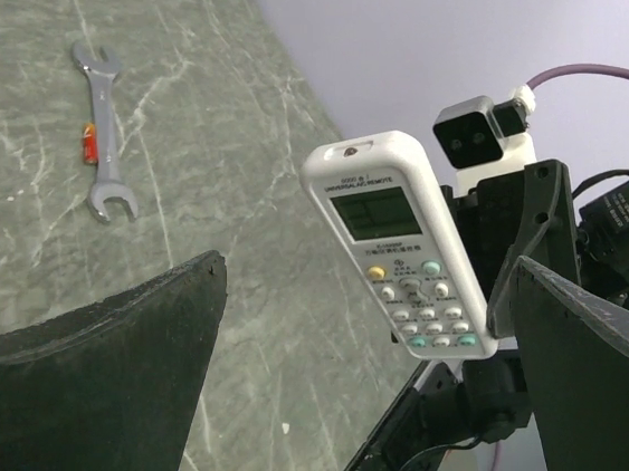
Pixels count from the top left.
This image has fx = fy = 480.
Weighing the white remote control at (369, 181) against the silver wrench, the one closer to the hand is the white remote control.
The off-center distance of the orange-red battery from the gripper centerline is 279 millimetres left.
Counting only the direction the gripper points, the orange-red battery is ahead of the jaw tips by 252 millimetres.
